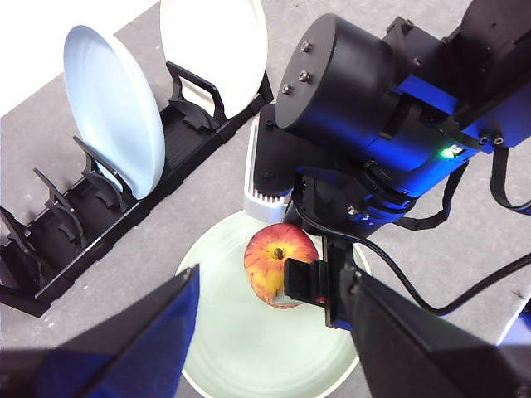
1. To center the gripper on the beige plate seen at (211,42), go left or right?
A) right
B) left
B)
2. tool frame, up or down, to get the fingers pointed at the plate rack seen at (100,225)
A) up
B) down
B)
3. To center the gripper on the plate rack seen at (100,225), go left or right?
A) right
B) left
B)
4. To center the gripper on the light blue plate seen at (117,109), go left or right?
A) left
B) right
A)
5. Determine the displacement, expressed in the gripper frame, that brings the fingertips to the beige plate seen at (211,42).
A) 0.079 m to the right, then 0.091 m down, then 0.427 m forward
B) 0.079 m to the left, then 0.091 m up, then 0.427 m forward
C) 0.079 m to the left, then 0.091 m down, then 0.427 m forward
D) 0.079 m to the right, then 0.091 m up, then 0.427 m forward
B)
